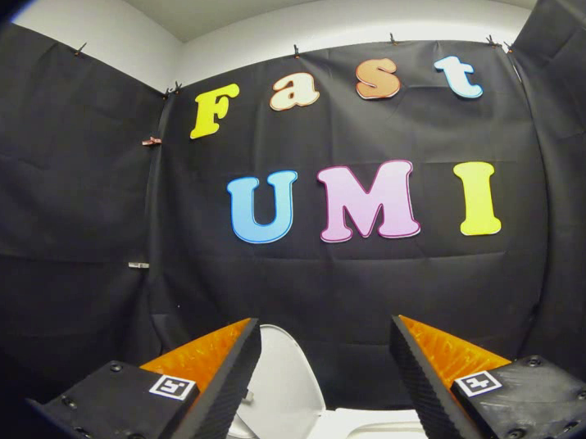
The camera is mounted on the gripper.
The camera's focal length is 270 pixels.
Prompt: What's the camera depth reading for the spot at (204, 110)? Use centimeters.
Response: Roughly 136.9 centimeters.

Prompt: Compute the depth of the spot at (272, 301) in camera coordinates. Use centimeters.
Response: Somewhere near 102.2 centimeters.

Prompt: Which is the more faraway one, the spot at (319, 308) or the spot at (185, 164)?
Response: I'd go with the spot at (185, 164).

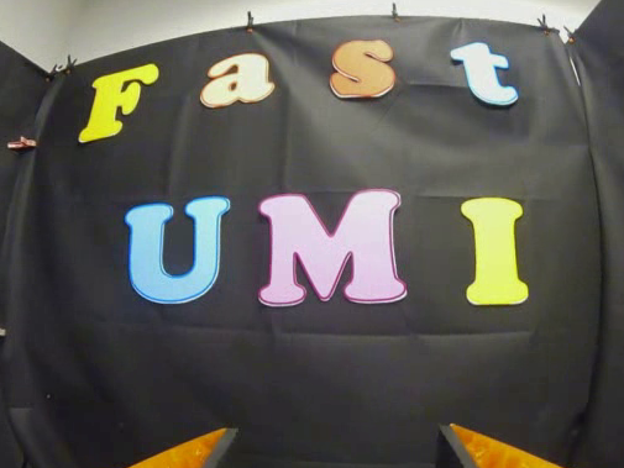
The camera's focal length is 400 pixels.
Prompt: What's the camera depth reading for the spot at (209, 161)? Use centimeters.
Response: Roughly 114.8 centimeters.

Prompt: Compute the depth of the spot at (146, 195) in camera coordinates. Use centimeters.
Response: Somewhere near 113.3 centimeters.

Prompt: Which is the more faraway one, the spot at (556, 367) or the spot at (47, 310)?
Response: I'd go with the spot at (47, 310).

